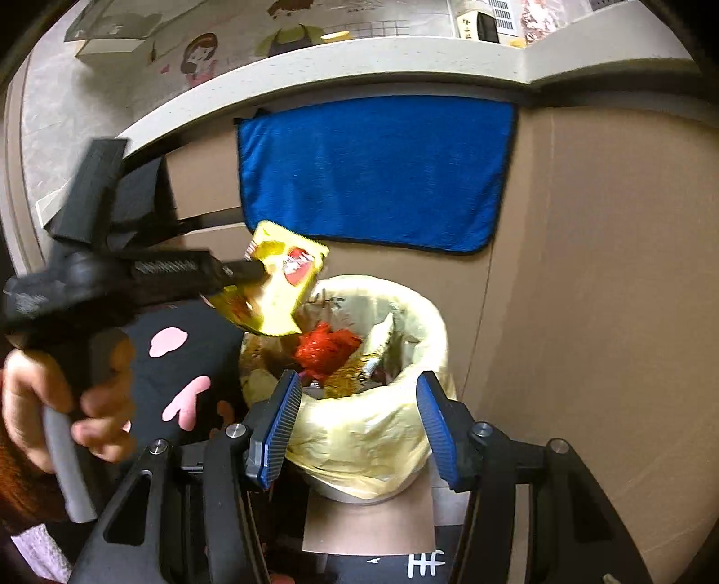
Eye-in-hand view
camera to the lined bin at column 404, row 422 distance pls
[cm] approximately 22.4 centimeters
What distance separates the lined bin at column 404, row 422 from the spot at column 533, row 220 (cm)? approximately 30.2 centimeters
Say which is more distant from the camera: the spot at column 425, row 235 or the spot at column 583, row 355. the spot at column 425, row 235
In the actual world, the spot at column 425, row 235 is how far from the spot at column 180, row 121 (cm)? approximately 41.1 centimeters
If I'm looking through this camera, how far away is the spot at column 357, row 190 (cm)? approximately 34.4 centimeters
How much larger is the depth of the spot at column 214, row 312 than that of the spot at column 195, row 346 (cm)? approximately 5.8 centimeters
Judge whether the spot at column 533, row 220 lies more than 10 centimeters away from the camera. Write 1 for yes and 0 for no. 1
